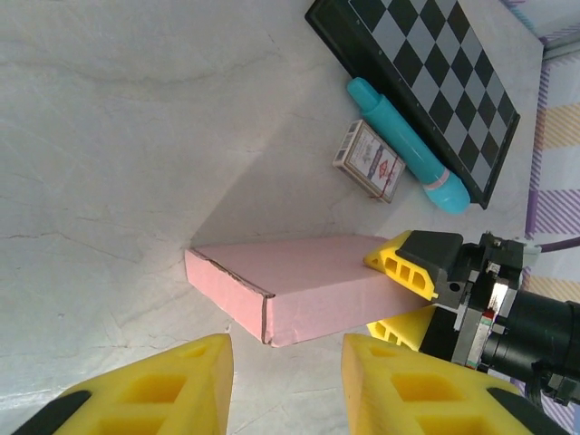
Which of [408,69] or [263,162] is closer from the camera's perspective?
[263,162]

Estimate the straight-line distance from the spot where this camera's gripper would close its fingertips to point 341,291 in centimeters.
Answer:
13.8

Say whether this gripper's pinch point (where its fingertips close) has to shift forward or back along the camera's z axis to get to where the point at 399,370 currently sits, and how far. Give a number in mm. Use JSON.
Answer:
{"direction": "back", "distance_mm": 23}

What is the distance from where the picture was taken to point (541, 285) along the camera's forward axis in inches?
27.47

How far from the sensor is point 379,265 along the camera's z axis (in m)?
0.26

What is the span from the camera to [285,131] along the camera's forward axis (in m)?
0.36

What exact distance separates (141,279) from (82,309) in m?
0.05

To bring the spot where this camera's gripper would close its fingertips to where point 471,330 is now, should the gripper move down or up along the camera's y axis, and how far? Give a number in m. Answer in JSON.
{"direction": "down", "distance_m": 0.032}

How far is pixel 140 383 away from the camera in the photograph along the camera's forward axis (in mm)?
70

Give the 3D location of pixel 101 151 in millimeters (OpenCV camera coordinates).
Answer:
(-139, -51, 268)

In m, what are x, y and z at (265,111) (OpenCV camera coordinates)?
(-0.018, -0.105, 0.347)

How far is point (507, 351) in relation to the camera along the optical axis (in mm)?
211

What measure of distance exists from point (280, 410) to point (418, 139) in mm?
341

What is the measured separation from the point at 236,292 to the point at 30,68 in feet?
0.68

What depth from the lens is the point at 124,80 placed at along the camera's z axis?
275 millimetres

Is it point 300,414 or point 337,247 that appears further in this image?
point 300,414

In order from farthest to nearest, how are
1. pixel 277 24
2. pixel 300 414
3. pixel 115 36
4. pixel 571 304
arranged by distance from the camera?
1. pixel 300 414
2. pixel 277 24
3. pixel 115 36
4. pixel 571 304

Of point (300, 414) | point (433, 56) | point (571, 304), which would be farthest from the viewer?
point (433, 56)

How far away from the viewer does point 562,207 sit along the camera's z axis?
691mm

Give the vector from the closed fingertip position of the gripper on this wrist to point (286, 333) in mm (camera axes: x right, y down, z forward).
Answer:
(0, 31, 112)

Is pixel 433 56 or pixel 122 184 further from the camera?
pixel 433 56

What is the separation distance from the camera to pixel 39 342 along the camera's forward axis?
249mm

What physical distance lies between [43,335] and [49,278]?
0.04 m

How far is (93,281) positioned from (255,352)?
0.535ft

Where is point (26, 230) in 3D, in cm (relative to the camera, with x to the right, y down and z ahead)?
(-17.8, 0.8, 24.3)

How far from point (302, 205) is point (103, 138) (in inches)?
7.63

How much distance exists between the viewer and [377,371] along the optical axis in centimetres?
7.0
